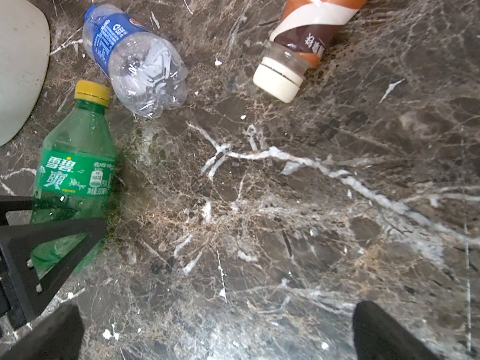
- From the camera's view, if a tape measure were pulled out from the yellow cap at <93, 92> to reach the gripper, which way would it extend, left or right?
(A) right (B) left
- (A) right
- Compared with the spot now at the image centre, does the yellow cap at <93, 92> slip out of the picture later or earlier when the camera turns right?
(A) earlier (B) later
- (A) earlier
